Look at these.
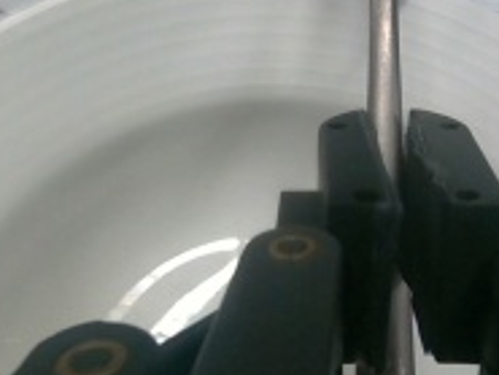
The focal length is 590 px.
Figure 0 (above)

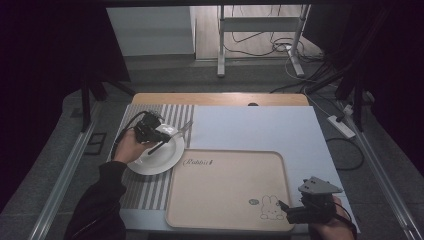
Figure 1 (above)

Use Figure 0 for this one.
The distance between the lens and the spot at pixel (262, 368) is 60 millimetres.
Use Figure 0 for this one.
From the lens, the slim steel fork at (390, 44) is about 121 millimetres away.
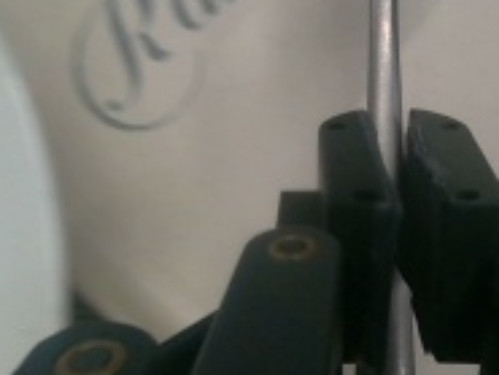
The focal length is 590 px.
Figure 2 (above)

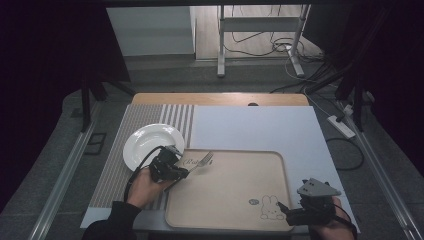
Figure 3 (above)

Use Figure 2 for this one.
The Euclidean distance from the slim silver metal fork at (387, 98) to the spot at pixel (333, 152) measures 22 millimetres.
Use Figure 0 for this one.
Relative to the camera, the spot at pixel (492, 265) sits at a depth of 78 millimetres.
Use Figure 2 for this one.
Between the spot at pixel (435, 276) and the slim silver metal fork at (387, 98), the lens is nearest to the spot at pixel (435, 276).
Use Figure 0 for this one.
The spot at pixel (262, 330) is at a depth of 65 millimetres.
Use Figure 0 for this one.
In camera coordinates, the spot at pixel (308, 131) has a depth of 138 millimetres.
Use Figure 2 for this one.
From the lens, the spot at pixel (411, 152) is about 99 millimetres away.
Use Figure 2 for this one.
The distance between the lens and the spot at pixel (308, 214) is 92 millimetres.
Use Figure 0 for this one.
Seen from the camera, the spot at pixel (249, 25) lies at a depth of 132 millimetres.
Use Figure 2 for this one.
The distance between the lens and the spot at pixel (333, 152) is 98 millimetres.
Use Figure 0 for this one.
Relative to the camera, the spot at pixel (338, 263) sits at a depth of 76 millimetres.
